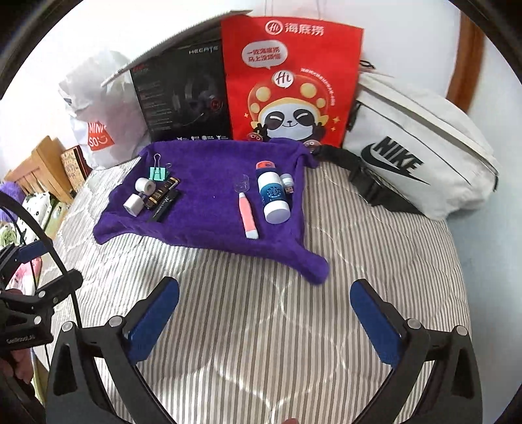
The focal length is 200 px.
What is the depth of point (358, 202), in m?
0.323
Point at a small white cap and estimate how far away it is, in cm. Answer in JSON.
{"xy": [276, 211], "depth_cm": 27.0}
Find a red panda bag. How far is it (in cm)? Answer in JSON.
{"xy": [290, 71], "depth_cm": 26.8}
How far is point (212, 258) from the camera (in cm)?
26.8
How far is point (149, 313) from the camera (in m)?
0.072
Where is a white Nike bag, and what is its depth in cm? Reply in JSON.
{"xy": [406, 133], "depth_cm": 25.2}
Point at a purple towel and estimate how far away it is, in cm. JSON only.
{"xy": [204, 218], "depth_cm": 30.2}
